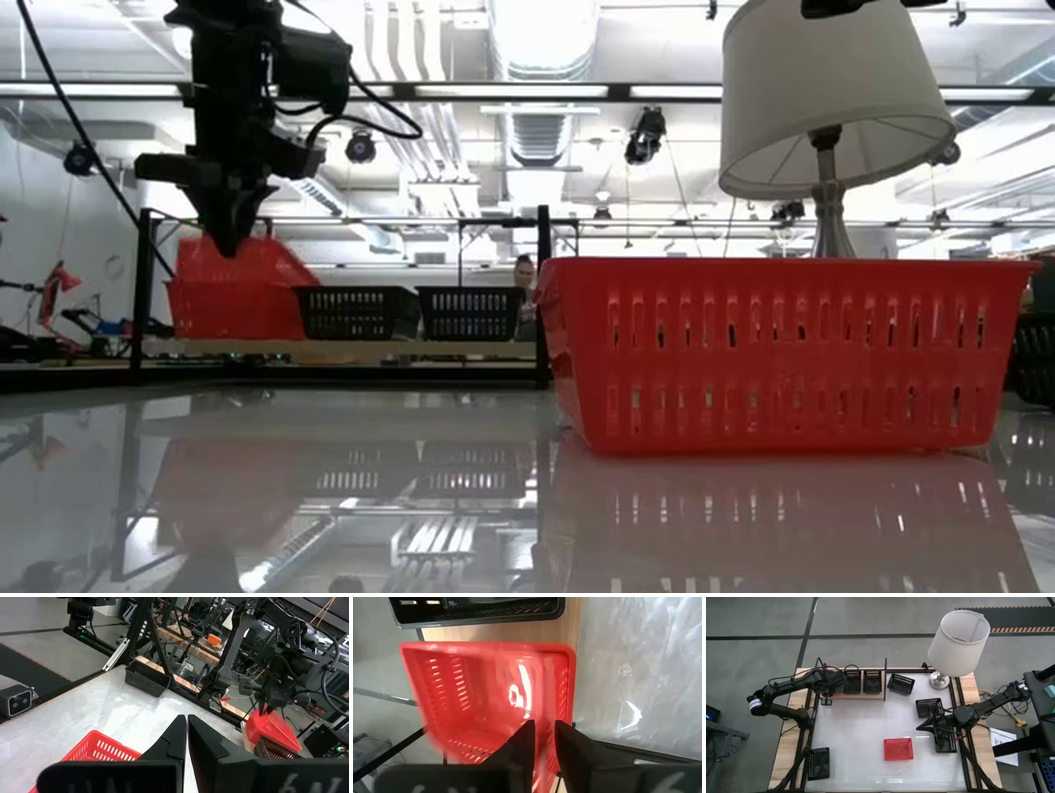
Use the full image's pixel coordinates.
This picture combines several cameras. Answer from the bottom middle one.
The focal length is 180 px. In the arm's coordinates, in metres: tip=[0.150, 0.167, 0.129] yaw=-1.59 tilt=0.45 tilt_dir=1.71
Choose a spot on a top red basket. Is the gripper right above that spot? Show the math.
Top red basket: at (493, 701)
Where the gripper would land: (582, 673)
Error right in the picture ≈ -0.104 m
Error up in the picture ≈ -0.039 m
Picture right, in the arm's axes = (cos(yaw), sin(yaw)) = (cos(-1.59), sin(-1.59)) = (-0.019, -1.000)
Picture up, in the arm's axes = (-sin(yaw), cos(yaw)) = (1.000, -0.019)
Move = error right · picture right + error up · picture up = -0.104 · (-0.019, -1.000) + (-0.039) · (1.000, -0.019) = (-0.037, 0.105) m
Target = tip + move = (0.150, 0.167) + (-0.037, 0.105) = (0.113, 0.272) m
Length of the move = √((-0.037)² + 0.105²) = 0.111 m
Lined up (within 0.02 m)? 0.111 ≥ 0.02, so no
